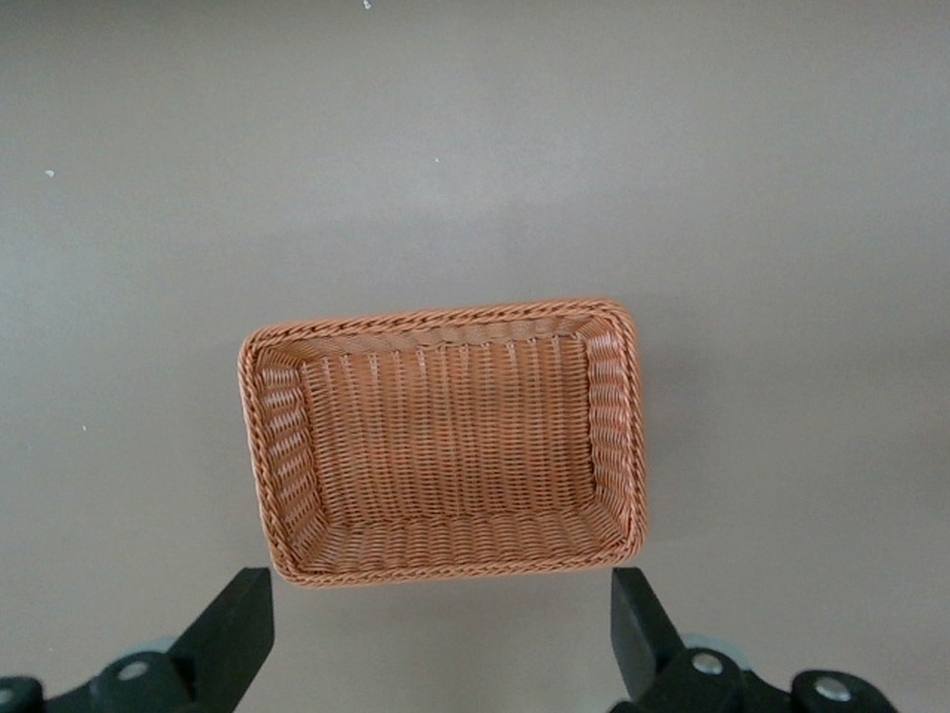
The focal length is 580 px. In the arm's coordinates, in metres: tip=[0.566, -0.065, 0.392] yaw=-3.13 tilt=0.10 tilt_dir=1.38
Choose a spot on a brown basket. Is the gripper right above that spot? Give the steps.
Brown basket: at (437, 444)
Where the gripper would land: (476, 354)
Offset right in the picture ~ -0.041 m
Offset up in the picture ~ -0.090 m
Picture right, in the arm's axes = (cos(yaw), sin(yaw)) = (cos(-3.13), sin(-3.13)) = (-1.000, -0.012)
Picture up, in the arm's axes = (-sin(yaw), cos(yaw)) = (0.012, -1.000)
Move = offset right * picture right + offset up * picture up = -0.041 * (-1.000, -0.012) + (-0.090) * (0.012, -1.000) = (0.040, 0.090) m
Target = tip + move = (0.566, -0.065) + (0.040, 0.090) = (0.606, 0.025) m
Distance to move = sqrt(0.040**2 + 0.090**2) = 0.098 m
Lined up (within 0.02 m)? 0.098 >= 0.02, so no
